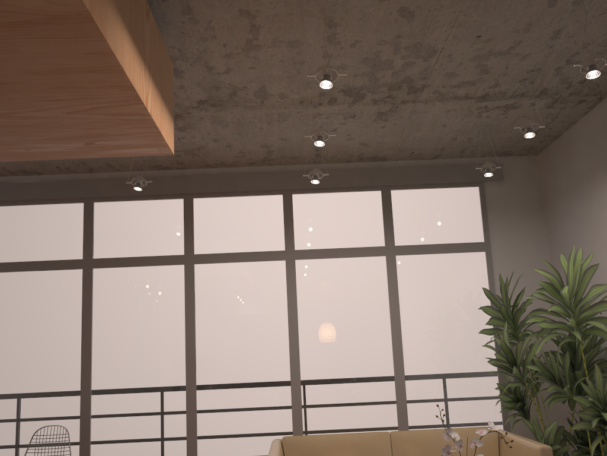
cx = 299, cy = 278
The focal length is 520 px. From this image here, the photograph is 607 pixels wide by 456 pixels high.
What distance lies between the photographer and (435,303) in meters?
5.24

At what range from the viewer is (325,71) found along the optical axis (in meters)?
2.96

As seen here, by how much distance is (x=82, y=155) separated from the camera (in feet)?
9.94

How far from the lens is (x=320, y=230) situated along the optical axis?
5.34 m

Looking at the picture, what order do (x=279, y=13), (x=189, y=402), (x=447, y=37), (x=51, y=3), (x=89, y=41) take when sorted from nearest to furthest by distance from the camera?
(x=51, y=3), (x=89, y=41), (x=279, y=13), (x=447, y=37), (x=189, y=402)

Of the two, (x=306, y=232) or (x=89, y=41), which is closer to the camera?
(x=89, y=41)

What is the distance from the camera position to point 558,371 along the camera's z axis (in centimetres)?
371

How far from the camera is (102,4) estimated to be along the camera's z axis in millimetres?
1957

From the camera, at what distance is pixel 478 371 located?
5.14 meters

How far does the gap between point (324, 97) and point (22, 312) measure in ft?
11.8

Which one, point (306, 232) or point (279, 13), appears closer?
point (279, 13)

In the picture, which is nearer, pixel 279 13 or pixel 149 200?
pixel 279 13

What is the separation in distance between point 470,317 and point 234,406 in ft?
8.18

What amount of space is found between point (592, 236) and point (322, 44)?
2916mm

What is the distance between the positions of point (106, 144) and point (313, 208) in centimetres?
276

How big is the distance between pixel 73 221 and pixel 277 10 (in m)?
3.31

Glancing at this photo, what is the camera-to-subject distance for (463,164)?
5.47m

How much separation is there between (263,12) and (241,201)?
8.17 ft

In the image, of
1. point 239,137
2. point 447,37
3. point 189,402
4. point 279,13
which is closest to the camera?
point 279,13

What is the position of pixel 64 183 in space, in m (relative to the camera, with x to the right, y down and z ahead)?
(-2.40, -0.97, 5.35)

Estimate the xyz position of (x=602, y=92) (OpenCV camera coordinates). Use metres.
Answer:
(2.43, -1.49, 4.19)

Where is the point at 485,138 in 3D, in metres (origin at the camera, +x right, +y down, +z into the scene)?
(1.67, -1.26, 4.68)

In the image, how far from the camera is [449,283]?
17.3 feet
